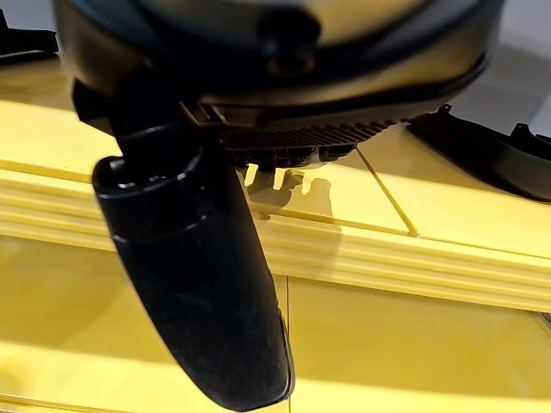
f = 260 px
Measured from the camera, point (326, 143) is 3.1in away.
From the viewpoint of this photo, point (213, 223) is 2.6in away.
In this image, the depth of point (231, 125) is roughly 2.5in.
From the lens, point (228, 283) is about 2.9in away.
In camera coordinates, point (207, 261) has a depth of 2.7in.
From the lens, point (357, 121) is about 2.6in away.
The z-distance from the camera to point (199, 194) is 2.5in.
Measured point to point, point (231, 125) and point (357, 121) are 1.2in apart.
